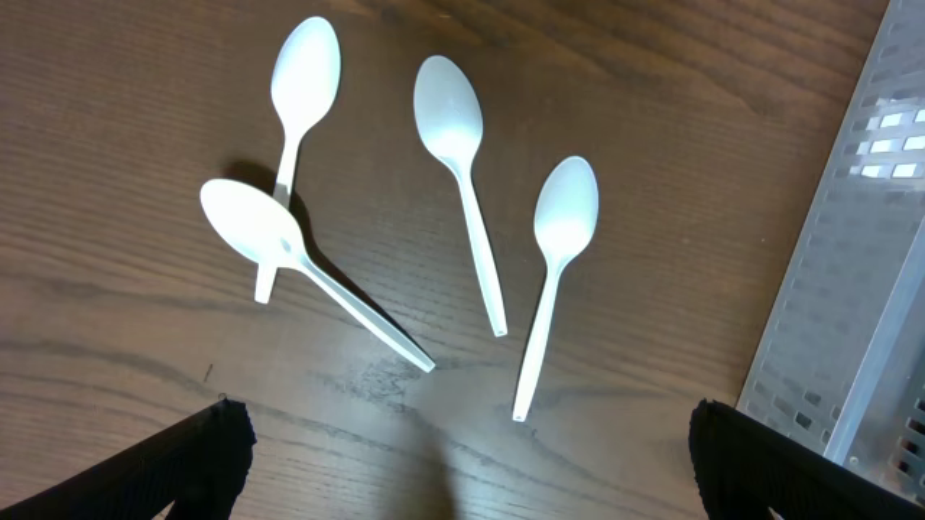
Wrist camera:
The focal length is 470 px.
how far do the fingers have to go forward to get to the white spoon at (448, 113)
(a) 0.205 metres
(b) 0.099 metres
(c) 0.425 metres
a
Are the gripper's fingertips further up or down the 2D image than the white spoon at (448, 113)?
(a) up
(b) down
b
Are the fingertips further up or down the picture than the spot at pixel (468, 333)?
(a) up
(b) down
b
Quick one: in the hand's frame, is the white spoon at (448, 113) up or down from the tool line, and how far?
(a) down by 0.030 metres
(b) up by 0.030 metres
b
